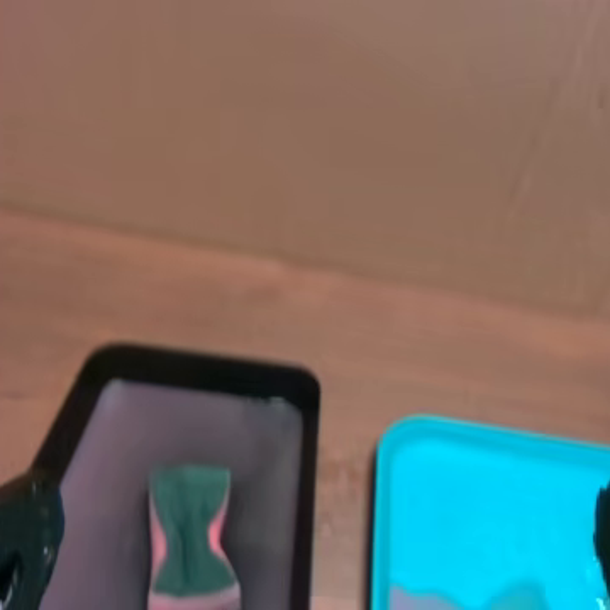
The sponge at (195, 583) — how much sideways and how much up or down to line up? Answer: It needs 7.9 centimeters left and 21.8 centimeters down.
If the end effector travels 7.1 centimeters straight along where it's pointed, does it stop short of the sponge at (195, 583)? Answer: yep
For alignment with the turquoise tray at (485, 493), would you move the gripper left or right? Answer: Going by the photo, right.
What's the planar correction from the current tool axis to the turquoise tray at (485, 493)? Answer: Move the gripper 12.3 centimeters right and 25.3 centimeters down.
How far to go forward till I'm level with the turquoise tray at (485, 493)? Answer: Around 25.5 centimeters forward.
